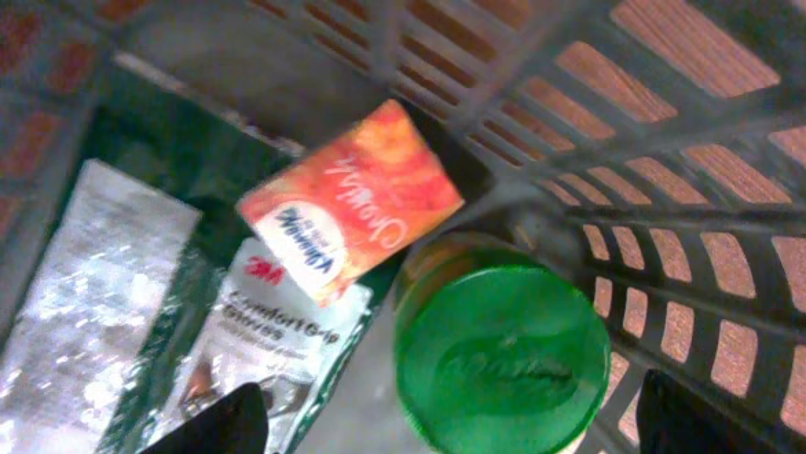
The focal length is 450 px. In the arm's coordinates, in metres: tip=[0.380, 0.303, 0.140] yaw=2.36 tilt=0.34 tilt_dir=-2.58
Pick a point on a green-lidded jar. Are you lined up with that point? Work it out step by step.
Green-lidded jar: pixel (502, 361)
Going straight down, the gripper lands at: (431, 365)
Gap right in the picture: about 0.018 m
Gap up in the picture: about 0.001 m
Picture right, in the arm's axes = (cos(yaw), sin(yaw)) = (cos(2.36), sin(2.36)) = (-0.710, 0.704)
Picture up, in the arm's axes = (-sin(yaw), cos(yaw)) = (-0.704, -0.710)
Move = gap right * picture right + gap up * picture up = 0.018 * (-0.710, 0.704) + 0.001 * (-0.704, -0.710) = (-0.013, 0.012) m
Goal = tip + move = (0.380, 0.303) + (-0.013, 0.012) = (0.367, 0.315) m
Distance to move = sqrt((-0.013)^2 + 0.012^2) = 0.018 m
Lined up (within 0.02 m)? 0.018 < 0.02, so yes
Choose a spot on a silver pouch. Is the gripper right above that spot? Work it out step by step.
Silver pouch: pixel (83, 317)
Going straight down, the gripper lands at: (431, 365)
Gap right in the picture: about -0.127 m
Gap up in the picture: about -0.001 m
Picture right, in the arm's axes = (cos(yaw), sin(yaw)) = (cos(2.36), sin(2.36)) = (-0.710, 0.704)
Picture up, in the arm's axes = (-sin(yaw), cos(yaw)) = (-0.704, -0.710)
Move = gap right * picture right + gap up * picture up = -0.127 * (-0.710, 0.704) + (-0.001) * (-0.704, -0.710) = (0.091, -0.089) m
Goal = tip + move = (0.380, 0.303) + (0.091, -0.089) = (0.471, 0.214) m
Distance to move = sqrt(0.091^2 + (-0.089)^2) = 0.127 m
Lined up (within 0.02 m)? 0.127 >= 0.02, so no
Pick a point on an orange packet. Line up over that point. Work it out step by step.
Orange packet: pixel (350, 200)
Going straight down, the gripper lands at: (431, 365)
Gap right in the picture: about -0.026 m
Gap up in the picture: about 0.043 m
Picture right, in the arm's axes = (cos(yaw), sin(yaw)) = (cos(2.36), sin(2.36)) = (-0.710, 0.704)
Picture up, in the arm's axes = (-sin(yaw), cos(yaw)) = (-0.704, -0.710)
Move = gap right * picture right + gap up * picture up = -0.026 * (-0.710, 0.704) + 0.043 * (-0.704, -0.710) = (-0.012, -0.049) m
Goal = tip + move = (0.380, 0.303) + (-0.012, -0.049) = (0.368, 0.254) m
Distance to move = sqrt((-0.012)^2 + (-0.049)^2) = 0.050 m
Lined up to begin with (within 0.02 m)? 0.050 >= 0.02, so no
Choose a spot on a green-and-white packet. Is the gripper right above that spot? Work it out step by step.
Green-and-white packet: pixel (275, 330)
Going straight down, the gripper lands at: (431, 365)
Gap right in the picture: about -0.057 m
Gap up in the picture: about -0.007 m (measured parallel to the ground, though from here the point appears above the landing spot)
Picture right, in the arm's axes = (cos(yaw), sin(yaw)) = (cos(2.36), sin(2.36)) = (-0.710, 0.704)
Picture up, in the arm's axes = (-sin(yaw), cos(yaw)) = (-0.704, -0.710)
Move = gap right * picture right + gap up * picture up = -0.057 * (-0.710, 0.704) + (-0.007) * (-0.704, -0.710) = (0.045, -0.035) m
Goal = tip + move = (0.380, 0.303) + (0.045, -0.035) = (0.425, 0.268) m
Distance to move = sqrt(0.045^2 + (-0.035)^2) = 0.057 m
Lined up (within 0.02 m)? 0.057 >= 0.02, so no
